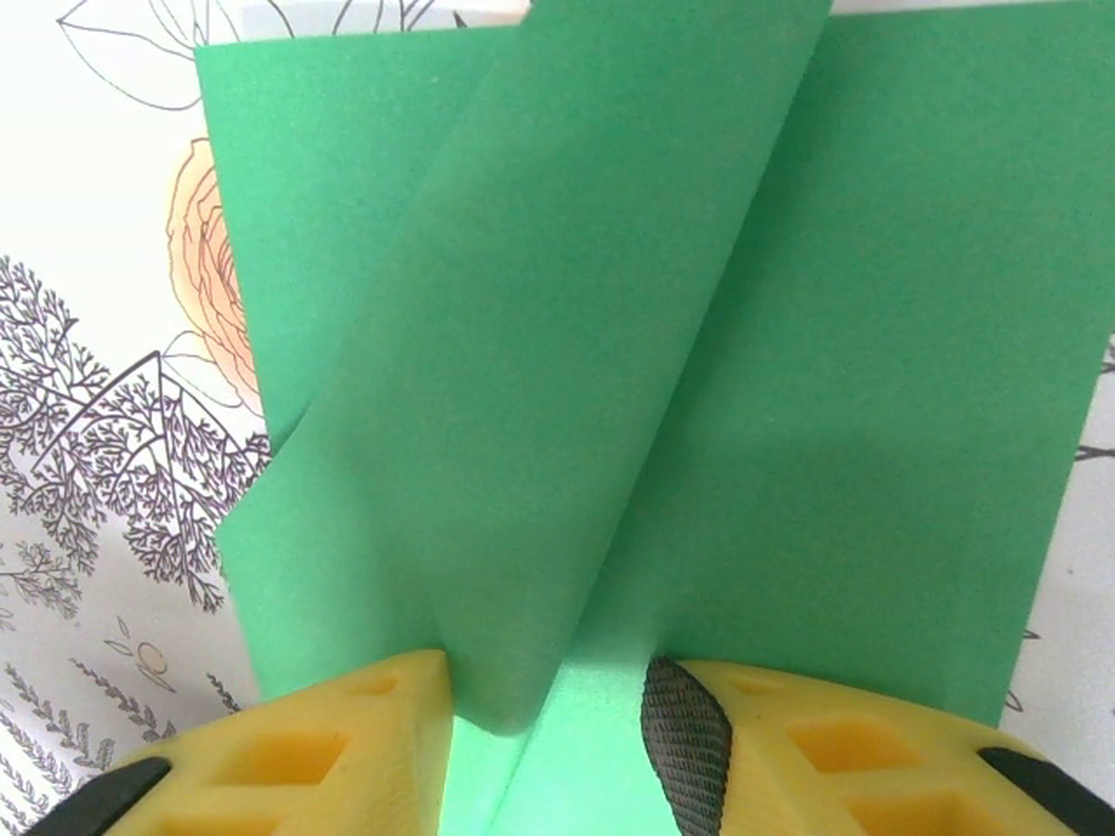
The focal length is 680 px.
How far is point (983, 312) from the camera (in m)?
0.06
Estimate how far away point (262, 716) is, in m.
0.07
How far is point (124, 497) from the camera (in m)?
0.12
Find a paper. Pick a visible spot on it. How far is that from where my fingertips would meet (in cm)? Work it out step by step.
Where the fingertips would meet: pixel (571, 676), depth: about 9.3 cm
Paper: pixel (889, 375), depth: about 6.6 cm
Forward = object depth - fingertip depth = 6.6 - 9.3 = -2.7 cm
Right of the fingertips: about 3.1 cm
Down from the fingertips: about -4.0 cm
Distance = sqrt(forward^2 + right^2 + down^2) = sqrt((-2.7)^2 + 3.1^2 + (-4.0)^2) = 5.7 cm
